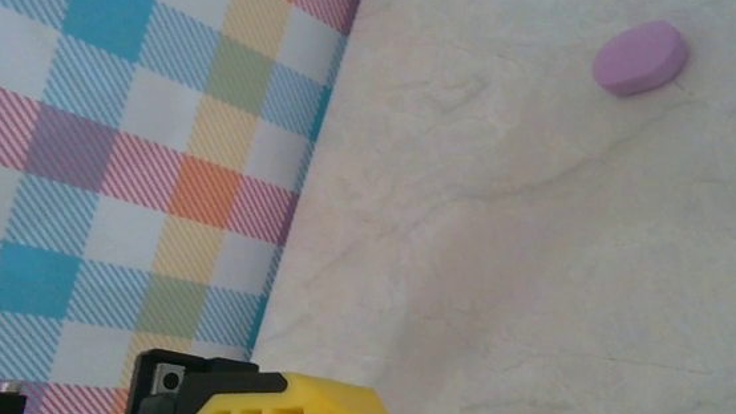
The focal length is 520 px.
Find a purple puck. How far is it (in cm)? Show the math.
Position in the image: (639, 57)
Edges: (627, 29), (652, 90)
Size in the image = sqrt((652 - 627)**2 + (90 - 29)**2) = 66 px
Real size ~ 4.7 cm
Depth = focal length * real size / size in the image = 520 * 4.7 / 66 = 37.0 cm
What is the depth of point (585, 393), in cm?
36.4
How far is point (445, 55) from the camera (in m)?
0.572
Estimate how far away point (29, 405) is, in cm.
68.5
